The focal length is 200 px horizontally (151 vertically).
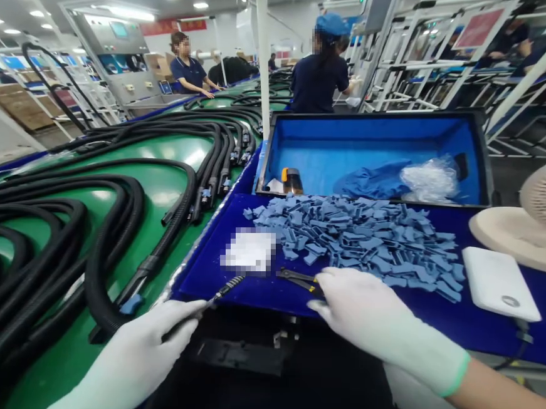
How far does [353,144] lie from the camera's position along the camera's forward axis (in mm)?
858

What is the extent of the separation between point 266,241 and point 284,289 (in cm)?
12.3

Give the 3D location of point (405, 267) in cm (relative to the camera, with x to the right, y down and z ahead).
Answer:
(24.2, 15.6, 37.9)

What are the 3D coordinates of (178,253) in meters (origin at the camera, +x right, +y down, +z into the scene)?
(-0.253, 0.173, 0.496)

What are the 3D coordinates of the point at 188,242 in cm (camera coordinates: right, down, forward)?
(-24.0, 14.3, 52.5)

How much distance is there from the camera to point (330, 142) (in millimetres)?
849

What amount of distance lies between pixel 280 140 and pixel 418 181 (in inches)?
20.86

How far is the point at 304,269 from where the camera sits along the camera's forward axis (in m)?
0.405

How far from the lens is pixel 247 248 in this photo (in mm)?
386

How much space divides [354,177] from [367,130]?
0.258 metres

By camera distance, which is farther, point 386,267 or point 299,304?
point 386,267

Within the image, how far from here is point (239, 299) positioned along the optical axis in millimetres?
350

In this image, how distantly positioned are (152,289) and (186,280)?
126 mm

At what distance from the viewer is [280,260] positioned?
0.416m

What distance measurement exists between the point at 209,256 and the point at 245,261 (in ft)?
0.311

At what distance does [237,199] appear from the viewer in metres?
0.597

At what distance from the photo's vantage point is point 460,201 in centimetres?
64.6

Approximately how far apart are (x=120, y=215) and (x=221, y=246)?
0.413 metres

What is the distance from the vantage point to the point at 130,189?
28.75 inches
